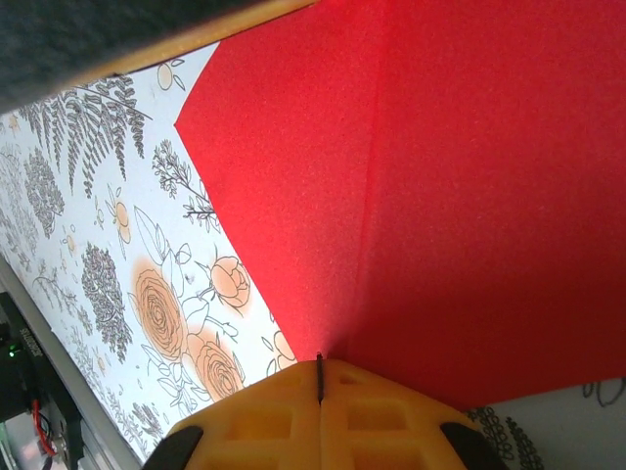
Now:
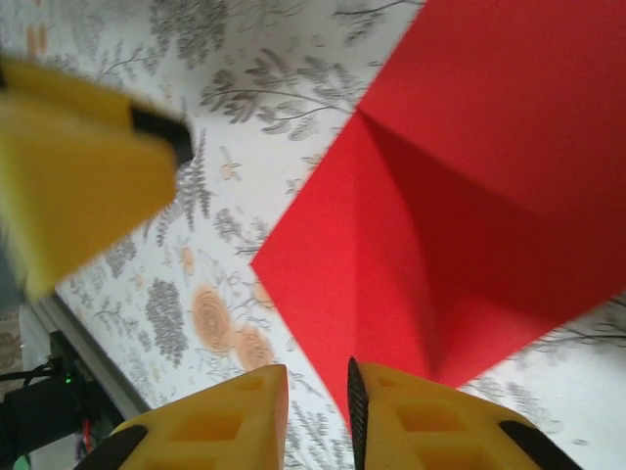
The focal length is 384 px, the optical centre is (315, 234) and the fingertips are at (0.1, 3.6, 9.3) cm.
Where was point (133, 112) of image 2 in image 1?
out of view
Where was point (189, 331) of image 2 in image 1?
[131, 319]
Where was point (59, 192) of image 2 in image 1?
out of view
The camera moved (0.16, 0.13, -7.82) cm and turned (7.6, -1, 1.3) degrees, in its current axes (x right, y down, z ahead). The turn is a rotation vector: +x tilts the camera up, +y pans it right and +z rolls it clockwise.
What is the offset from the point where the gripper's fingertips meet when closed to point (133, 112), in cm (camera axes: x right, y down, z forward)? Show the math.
In image 1: out of view, so can't triangulate
Estimated depth ≈ 13.0 cm
Right of the camera ≈ -6.3 cm
Down from the camera ≈ -4.2 cm
From the fingertips = (right, down, depth) − fingertips = (-6.3, -4.2, 13.0) − (0.1, 3.6, 9.3) = (-6.4, -7.8, 3.7) cm
Between the fingers? no
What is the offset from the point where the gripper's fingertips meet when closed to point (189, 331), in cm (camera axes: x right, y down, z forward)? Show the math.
In image 1: (131, 319)
Lens distortion: small
With the camera's turn undone = (131, 319) rotated by (-7.6, 1, -1.3) degrees = (135, 378)
Parallax in x = 135 − 189 = -54 px
Pixels from centre = 135 − 315 = -180 px
Depth = (focal length × move right − pixels from centre × move ahead) ÷ parallax = (384 × 0.16 − (-180) × (-7.82)) ÷ (-54) = (61.44 − 1407.6) ÷ (-54) = -1346.16 ÷ (-54) = 24.9 cm
Right of the camera = (x − centre x) × depth ÷ focal length = (189 − 315) × 24.9 ÷ 384 = -8.2 cm
Down from the camera = (y − centre y) × depth ÷ focal length = (331 − 234) × 24.9 ÷ 384 = 6.3 cm
From the fingertips = (right, down, depth) − fingertips = (-8.2, 6.3, 24.9) − (0.1, 3.6, 9.3) = (-8.3, 2.7, 15.6) cm
Between the fingers? no
